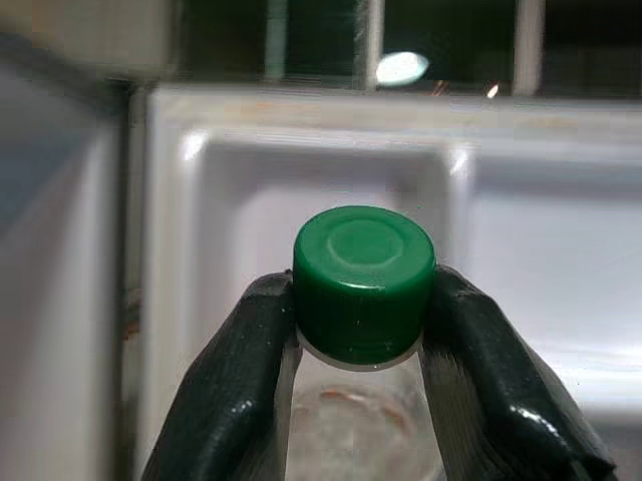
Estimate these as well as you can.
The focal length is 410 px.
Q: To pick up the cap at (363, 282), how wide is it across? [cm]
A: 2.8 cm
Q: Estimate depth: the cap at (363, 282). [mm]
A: About 77 mm.
